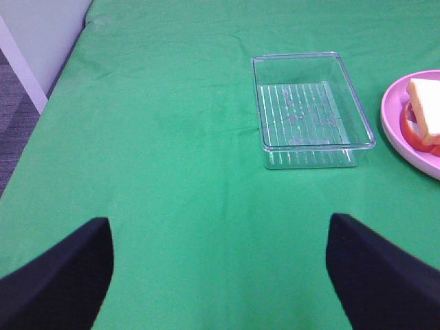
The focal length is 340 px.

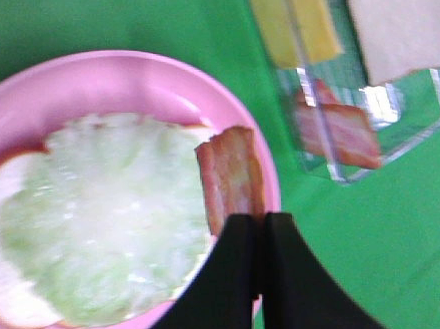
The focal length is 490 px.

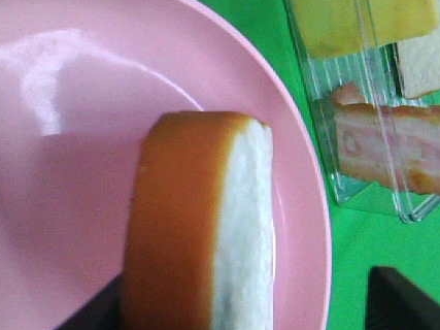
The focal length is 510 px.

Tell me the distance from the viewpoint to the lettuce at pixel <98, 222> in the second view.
28 centimetres

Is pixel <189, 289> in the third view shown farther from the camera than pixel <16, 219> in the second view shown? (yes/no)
No

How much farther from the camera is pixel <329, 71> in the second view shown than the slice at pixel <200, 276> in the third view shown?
31 centimetres

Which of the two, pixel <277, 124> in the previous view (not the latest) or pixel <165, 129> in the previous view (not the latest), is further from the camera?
Pixel <277, 124> in the previous view (not the latest)

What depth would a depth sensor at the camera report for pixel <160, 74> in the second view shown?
30 centimetres

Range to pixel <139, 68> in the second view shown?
29 centimetres

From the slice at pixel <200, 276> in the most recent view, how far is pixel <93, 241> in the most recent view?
11 centimetres

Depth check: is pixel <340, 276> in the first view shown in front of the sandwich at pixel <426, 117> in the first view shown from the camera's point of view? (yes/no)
Yes

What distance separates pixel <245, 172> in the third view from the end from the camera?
44 centimetres

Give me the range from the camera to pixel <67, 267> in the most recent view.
18 centimetres

